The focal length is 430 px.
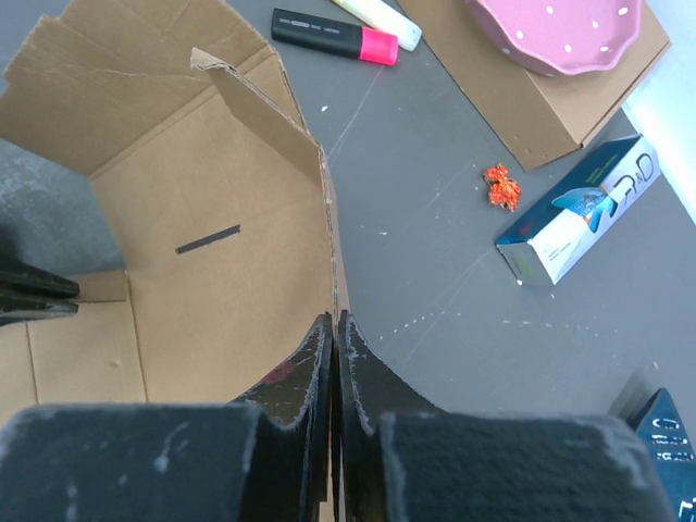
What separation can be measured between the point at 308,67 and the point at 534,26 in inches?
7.32

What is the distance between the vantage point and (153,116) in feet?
0.759

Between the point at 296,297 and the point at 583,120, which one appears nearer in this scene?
the point at 296,297

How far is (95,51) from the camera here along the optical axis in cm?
19.8

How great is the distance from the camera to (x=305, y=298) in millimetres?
191

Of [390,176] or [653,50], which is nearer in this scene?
[390,176]

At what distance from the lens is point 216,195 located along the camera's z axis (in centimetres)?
22.2

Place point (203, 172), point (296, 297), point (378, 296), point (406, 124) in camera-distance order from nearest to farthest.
point (296, 297), point (203, 172), point (378, 296), point (406, 124)

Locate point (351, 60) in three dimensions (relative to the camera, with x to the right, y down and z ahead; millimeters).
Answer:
(3, -174, 361)

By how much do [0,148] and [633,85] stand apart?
507mm

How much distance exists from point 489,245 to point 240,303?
0.855ft

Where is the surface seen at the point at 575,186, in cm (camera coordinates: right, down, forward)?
(22.1, -7.6, 41.1)

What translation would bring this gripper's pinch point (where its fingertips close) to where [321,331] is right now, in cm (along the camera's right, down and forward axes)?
(-0.4, -0.1, -2.5)

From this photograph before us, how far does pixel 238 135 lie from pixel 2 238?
177mm

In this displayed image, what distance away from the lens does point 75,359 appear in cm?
25.7

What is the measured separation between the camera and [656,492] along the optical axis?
3.1 centimetres

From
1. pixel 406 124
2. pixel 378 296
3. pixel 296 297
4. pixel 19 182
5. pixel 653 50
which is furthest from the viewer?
pixel 653 50

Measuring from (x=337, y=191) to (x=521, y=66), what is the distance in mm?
181

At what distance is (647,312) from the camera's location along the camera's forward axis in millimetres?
459

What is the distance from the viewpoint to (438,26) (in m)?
0.367

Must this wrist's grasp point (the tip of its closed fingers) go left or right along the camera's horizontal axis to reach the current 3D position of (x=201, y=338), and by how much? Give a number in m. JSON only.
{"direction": "left", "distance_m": 0.074}

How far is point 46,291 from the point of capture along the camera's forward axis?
21.8 centimetres

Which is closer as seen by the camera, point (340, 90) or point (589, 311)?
point (340, 90)

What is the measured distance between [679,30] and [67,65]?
52.8cm

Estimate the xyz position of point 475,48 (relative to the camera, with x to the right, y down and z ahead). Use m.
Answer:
(0.108, -0.183, 0.358)

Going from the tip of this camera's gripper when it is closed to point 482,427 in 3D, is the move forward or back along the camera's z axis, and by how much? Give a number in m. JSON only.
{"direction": "back", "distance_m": 0.116}

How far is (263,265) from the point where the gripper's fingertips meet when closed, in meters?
0.070
